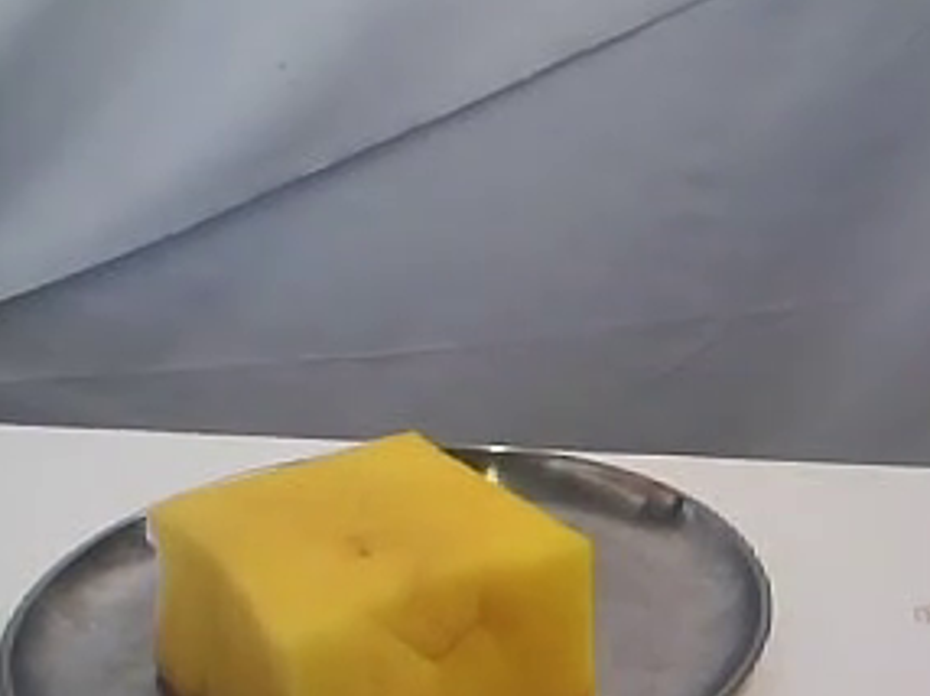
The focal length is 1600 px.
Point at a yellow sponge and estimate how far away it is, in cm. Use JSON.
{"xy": [369, 613], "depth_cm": 46.4}
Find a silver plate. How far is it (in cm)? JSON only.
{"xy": [681, 580], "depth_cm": 58.9}
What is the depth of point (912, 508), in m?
0.673
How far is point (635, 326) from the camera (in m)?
1.237
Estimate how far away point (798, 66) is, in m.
1.153
